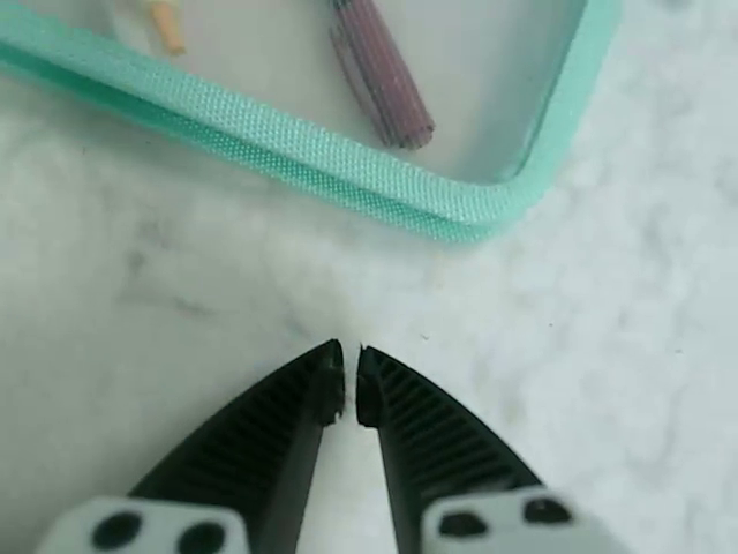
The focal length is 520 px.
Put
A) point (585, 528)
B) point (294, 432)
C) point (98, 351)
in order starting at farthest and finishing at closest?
1. point (98, 351)
2. point (294, 432)
3. point (585, 528)

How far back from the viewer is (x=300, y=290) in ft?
0.467

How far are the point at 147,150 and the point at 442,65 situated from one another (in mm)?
87

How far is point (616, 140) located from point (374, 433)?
10.9cm

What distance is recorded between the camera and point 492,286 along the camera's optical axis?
5.75 inches

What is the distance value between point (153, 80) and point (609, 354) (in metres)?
0.139

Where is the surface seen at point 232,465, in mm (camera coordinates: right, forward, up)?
(-25, 89, -32)

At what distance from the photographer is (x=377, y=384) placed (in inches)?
4.57

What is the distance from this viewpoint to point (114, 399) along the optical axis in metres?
0.135

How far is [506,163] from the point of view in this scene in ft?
0.492

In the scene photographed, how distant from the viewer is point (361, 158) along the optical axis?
0.432 ft

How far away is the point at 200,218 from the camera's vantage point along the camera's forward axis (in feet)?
0.467

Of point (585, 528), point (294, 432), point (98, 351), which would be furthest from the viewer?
point (98, 351)

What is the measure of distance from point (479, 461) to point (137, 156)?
0.387ft

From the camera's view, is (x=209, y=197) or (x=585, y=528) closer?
(x=585, y=528)

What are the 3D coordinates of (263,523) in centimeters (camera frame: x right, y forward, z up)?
(-1.8, 8.0, -3.8)

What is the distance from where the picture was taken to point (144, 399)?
0.135 meters

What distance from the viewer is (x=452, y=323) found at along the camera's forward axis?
144mm

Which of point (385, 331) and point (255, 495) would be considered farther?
point (385, 331)

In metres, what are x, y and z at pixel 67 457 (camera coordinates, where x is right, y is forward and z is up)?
(-0.079, 0.132, -0.046)

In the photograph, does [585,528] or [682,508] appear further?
[682,508]

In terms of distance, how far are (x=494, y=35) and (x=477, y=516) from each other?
133 mm

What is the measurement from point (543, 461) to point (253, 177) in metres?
0.111
